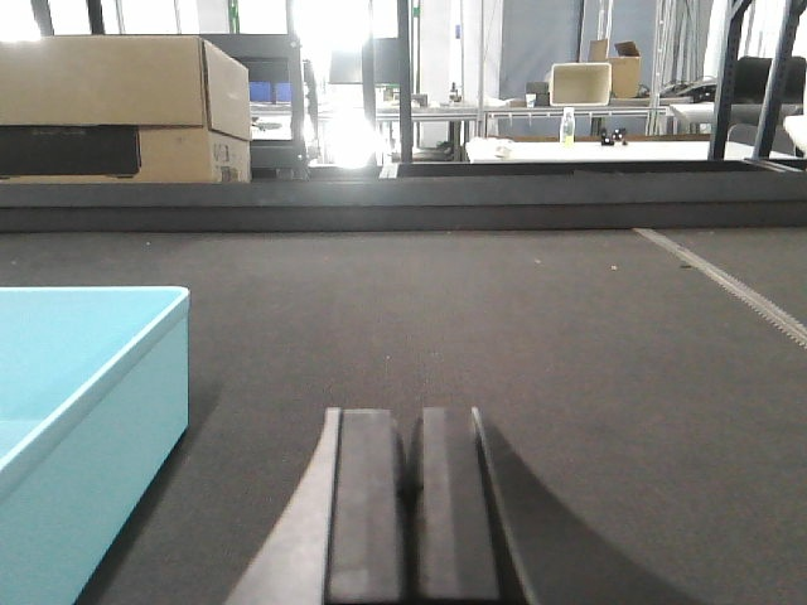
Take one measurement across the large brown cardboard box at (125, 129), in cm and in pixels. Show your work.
True size ≈ 21.7 cm
Endpoints: (125, 35), (125, 182)
Size in pixels = 182 − 35 = 147 px
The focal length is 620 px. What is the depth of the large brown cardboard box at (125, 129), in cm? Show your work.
Depth = focal length × true size / size in pixels = 620 × 21.7 / 147 = 91.5 cm
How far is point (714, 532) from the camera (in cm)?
34.4
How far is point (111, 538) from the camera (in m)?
0.334
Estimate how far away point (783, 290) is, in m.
0.703
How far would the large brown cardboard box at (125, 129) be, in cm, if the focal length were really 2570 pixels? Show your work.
Depth = focal length × true size / size in pixels = 2570 × 21.7 / 147 = 379.4 cm
